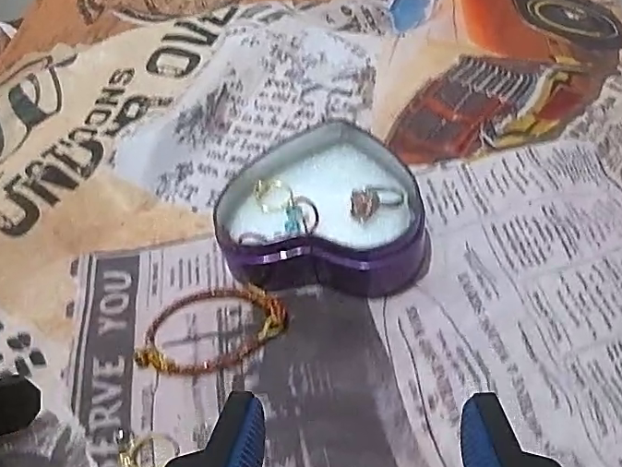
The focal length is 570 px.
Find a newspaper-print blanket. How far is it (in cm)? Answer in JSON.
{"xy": [559, 260], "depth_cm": 27.2}
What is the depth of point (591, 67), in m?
0.447
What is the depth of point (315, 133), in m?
0.311
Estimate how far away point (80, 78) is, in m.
0.385
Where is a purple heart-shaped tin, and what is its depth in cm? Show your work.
Position in the image: (338, 271)
Endpoints: (226, 264), (417, 184)
Size in pixels = sqrt((417 - 226)**2 + (264 - 184)**2) = 207 px
True size ~ 9.9 cm
Depth = focal length * true size / size in pixels = 570 * 9.9 / 207 = 27.3 cm
